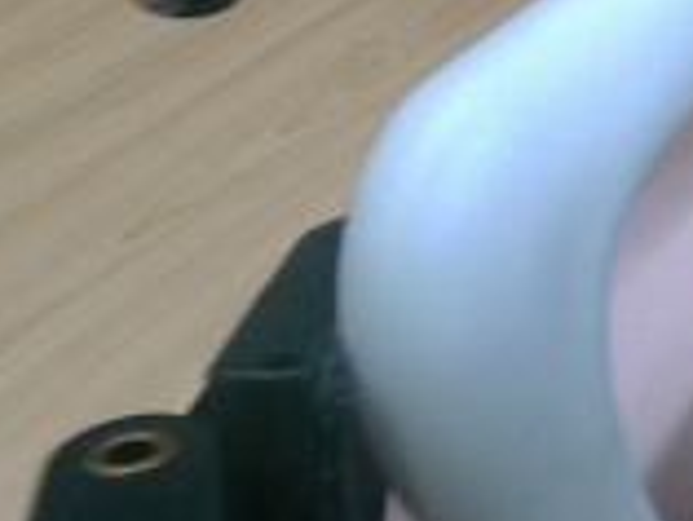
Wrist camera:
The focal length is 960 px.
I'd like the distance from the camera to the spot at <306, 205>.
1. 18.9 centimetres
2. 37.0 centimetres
2
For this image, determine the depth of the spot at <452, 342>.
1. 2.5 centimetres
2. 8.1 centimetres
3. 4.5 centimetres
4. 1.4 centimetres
2
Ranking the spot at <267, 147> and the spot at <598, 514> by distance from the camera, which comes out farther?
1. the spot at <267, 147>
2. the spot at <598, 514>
1
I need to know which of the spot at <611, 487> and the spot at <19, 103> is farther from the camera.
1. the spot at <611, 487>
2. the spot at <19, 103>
2
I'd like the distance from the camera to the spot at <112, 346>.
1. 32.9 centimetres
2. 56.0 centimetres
1
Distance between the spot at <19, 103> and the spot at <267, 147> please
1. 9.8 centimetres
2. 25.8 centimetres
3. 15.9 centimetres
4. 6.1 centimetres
1
